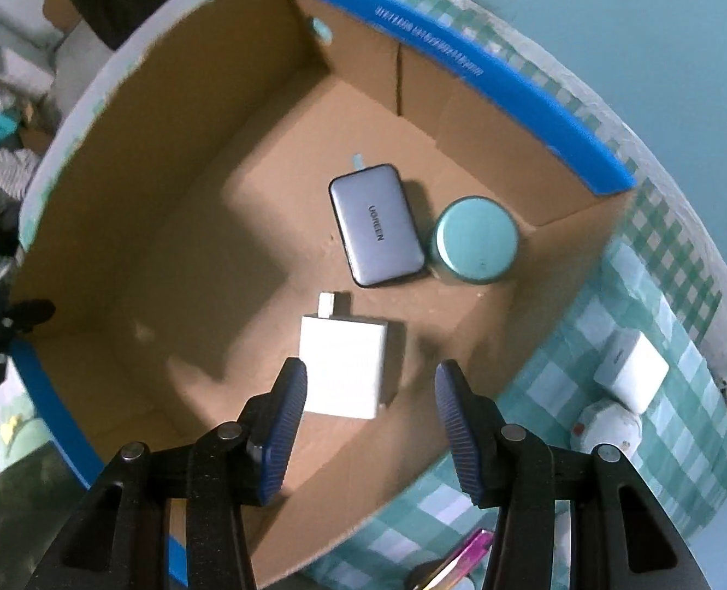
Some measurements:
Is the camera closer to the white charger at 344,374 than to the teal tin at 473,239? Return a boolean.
false

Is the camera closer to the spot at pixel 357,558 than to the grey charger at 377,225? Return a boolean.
false

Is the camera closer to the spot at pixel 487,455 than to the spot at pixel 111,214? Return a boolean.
true

